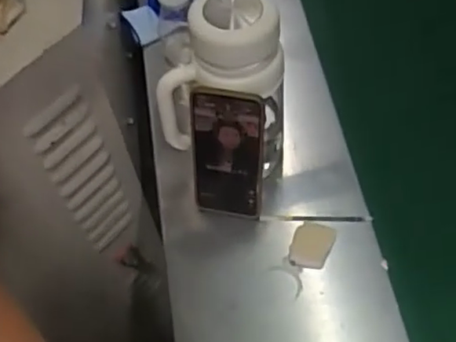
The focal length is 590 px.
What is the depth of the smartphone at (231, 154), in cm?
64.8
